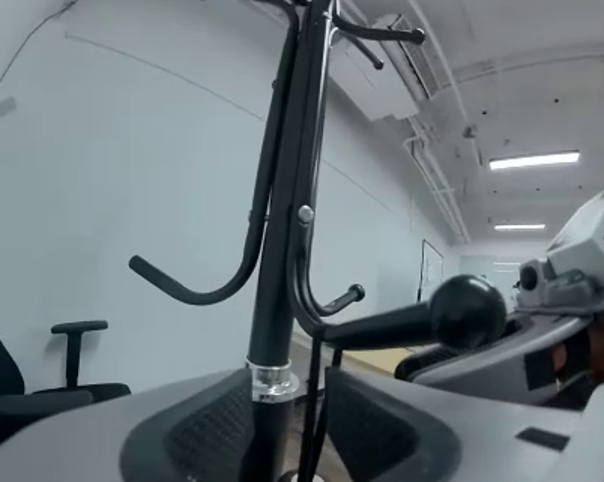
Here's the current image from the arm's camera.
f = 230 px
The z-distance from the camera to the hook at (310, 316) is 0.13 m.
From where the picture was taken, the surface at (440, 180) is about 3.04 m away.
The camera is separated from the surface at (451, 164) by 3.97 m.
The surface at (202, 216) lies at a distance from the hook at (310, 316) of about 1.18 m.
